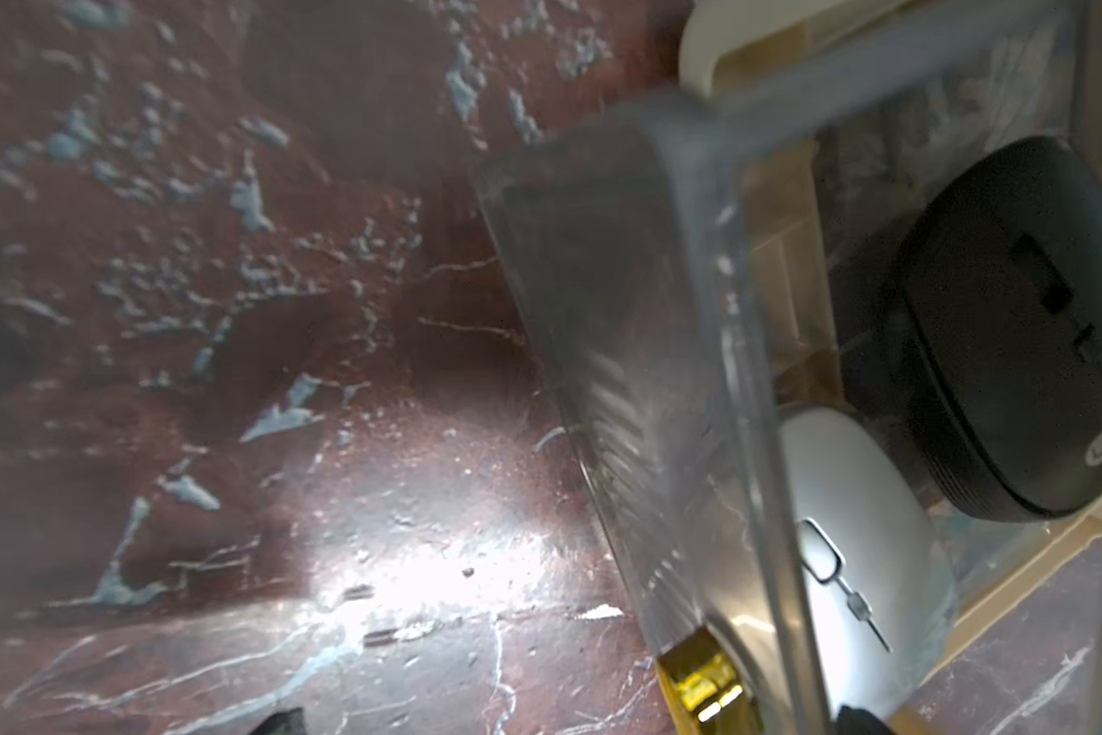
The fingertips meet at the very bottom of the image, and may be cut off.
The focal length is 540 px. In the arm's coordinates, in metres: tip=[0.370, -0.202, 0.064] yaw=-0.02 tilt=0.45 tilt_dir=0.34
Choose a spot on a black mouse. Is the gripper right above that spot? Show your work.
Black mouse: at (1014, 262)
Where the gripper would land: (492, 591)
Gap right in the image ≈ 0.122 m
Gap up in the image ≈ 0.071 m
Image right, in the arm's axes = (cos(yaw), sin(yaw)) = (cos(-0.02), sin(-0.02)) = (1.000, -0.020)
Image up, in the arm's axes = (-sin(yaw), cos(yaw)) = (0.020, 1.000)
Move = gap right · image right + gap up · image up = 0.122 · (1.000, -0.020) + 0.071 · (0.020, 1.000) = (0.123, 0.069) m
New position = tip + move = (0.370, -0.202) + (0.123, 0.069) = (0.493, -0.133) m
Length of the move = √(0.123² + 0.069²) = 0.141 m
Lined up (within 0.02 m)? 0.141 ≥ 0.02, so no
